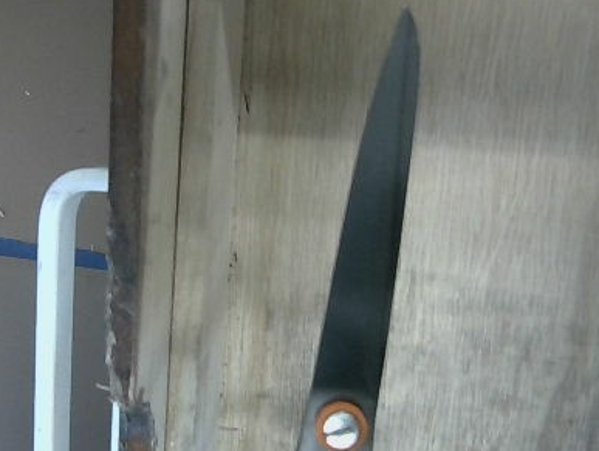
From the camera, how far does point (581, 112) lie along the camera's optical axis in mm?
237

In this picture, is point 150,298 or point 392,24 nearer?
point 150,298

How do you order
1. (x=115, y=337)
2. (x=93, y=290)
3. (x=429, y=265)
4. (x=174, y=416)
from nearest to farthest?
1. (x=115, y=337)
2. (x=174, y=416)
3. (x=429, y=265)
4. (x=93, y=290)

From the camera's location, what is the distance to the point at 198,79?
0.21 metres

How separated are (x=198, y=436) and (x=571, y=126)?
0.521 ft

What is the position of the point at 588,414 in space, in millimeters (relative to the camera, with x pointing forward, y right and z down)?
(252, 100, 65)

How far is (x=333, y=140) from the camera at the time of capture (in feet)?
0.81

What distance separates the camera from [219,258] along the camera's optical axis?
24.3 centimetres

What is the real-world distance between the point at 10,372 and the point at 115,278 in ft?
0.78

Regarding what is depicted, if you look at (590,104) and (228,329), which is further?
(228,329)

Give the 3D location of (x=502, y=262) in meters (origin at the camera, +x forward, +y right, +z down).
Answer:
(0.247, 0.069, 0.013)

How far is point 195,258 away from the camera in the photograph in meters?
0.22

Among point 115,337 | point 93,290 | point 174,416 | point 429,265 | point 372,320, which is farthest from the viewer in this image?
point 93,290

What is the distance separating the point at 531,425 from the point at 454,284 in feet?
0.19

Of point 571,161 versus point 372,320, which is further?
point 571,161

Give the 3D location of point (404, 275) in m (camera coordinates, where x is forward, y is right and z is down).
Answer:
(0.250, 0.036, 0.017)

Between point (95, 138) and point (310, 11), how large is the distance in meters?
0.17

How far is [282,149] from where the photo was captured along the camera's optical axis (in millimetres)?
249

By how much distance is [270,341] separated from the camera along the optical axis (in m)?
0.26

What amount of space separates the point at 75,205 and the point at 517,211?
5.76 inches

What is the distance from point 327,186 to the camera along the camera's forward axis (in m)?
0.25

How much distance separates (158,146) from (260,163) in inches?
2.28

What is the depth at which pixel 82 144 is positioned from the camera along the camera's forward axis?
14.64 inches
